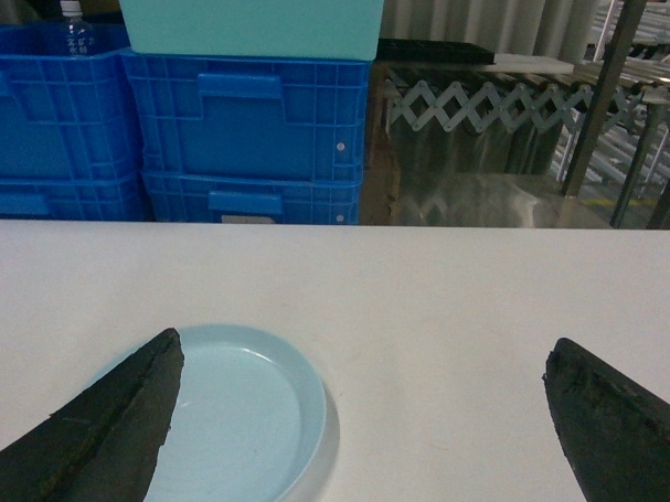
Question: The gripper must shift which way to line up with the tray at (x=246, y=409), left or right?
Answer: Left

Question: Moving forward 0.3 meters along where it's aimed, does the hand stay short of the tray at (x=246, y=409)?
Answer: No

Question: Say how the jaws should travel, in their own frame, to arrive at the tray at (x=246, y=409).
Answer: Left 0.070 meters, down 0.204 meters, forward 0.151 meters

